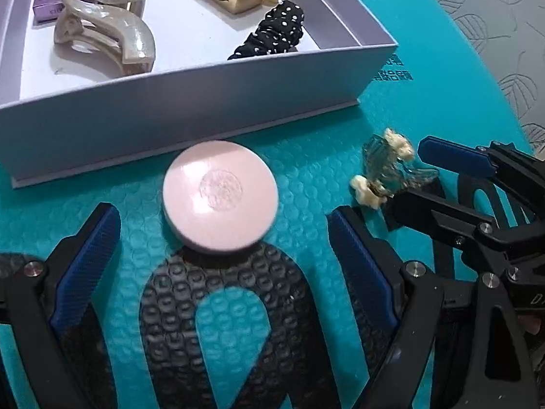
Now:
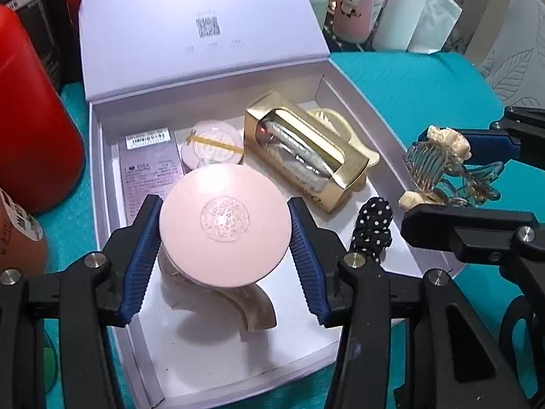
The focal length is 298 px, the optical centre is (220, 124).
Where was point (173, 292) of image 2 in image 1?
[60, 59]
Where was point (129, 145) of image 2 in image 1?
out of view
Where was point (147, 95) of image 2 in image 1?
out of view
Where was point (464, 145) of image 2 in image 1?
moved
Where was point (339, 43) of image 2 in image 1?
out of view
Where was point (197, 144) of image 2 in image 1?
out of view
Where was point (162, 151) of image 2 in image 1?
out of view
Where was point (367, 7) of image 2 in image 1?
out of view
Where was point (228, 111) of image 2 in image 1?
out of view
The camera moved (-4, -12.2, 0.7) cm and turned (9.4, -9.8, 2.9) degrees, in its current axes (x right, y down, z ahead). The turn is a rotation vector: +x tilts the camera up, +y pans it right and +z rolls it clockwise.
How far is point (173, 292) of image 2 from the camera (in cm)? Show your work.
In image 1: (60, 59)
Lens distortion: too large to triangulate
Depth ≈ 17.9 cm
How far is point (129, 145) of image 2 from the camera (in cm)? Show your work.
In image 1: out of view, so can't triangulate
Depth ≈ 24.5 cm
